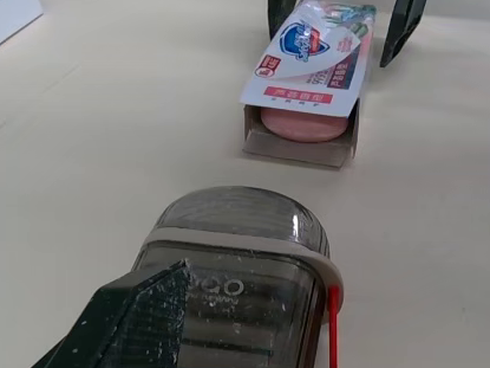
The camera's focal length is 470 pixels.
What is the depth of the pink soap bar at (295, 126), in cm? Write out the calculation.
Actual size ≈ 4.3 cm
Opposite edges: (262, 122), (343, 132)
Size in the image = √((343 - 262)² + (132 - 122)²) = 82 px
Depth = focal length × actual size / size in the image = 470 × 4.3 / 82 = 24.6 cm
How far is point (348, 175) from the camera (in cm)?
23.9
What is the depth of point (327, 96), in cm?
24.2
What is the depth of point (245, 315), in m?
0.137
